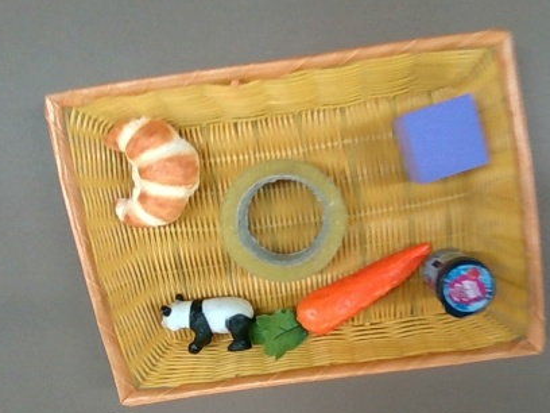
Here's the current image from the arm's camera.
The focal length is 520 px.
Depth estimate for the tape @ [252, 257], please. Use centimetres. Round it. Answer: It's about 47 centimetres away.
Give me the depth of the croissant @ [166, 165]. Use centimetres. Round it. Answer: Somewhere near 46 centimetres.
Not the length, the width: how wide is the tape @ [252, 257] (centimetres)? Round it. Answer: That'd be about 11 centimetres.
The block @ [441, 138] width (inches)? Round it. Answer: roughly 3 inches
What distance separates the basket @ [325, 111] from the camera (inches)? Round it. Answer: It's 20 inches away.
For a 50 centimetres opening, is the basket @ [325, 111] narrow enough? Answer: yes
